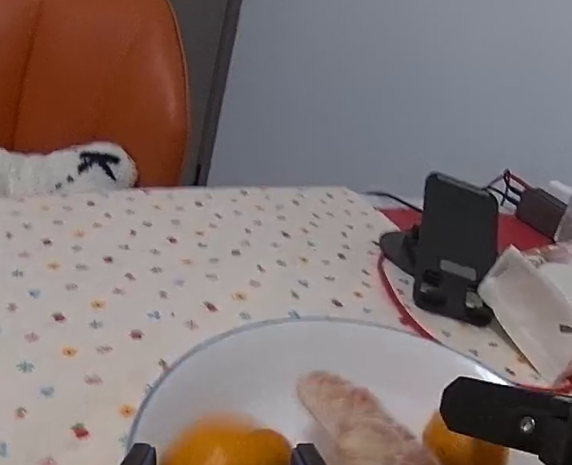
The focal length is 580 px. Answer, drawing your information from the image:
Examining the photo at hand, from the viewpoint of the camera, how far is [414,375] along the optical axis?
10.69 inches

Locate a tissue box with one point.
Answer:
(566, 307)

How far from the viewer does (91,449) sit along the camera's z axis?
0.216m

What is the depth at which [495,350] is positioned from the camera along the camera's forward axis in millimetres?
367

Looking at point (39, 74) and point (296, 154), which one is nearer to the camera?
point (39, 74)

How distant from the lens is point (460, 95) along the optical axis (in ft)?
3.413

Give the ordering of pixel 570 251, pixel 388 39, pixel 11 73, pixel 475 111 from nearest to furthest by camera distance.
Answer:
1. pixel 570 251
2. pixel 11 73
3. pixel 475 111
4. pixel 388 39

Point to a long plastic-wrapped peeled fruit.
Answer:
(369,435)

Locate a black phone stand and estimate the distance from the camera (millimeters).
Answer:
[453, 244], 415 millimeters

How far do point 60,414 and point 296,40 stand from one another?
1.369 m

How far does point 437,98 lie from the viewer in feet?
3.576

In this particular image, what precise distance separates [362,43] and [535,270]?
3.302ft

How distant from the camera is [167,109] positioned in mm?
628

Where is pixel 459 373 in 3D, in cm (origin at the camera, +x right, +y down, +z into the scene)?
(8.7, 6.7, 27.2)

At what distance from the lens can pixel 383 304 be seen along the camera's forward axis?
1.273 feet

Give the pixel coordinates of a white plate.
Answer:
(310, 327)

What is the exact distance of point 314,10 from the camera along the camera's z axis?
138.3 cm

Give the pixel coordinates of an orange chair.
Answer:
(22, 73)

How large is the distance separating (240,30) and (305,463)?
169.6cm

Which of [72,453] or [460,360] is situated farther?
[460,360]

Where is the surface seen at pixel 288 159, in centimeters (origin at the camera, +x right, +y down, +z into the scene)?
(0.8, -19.2, 151.7)
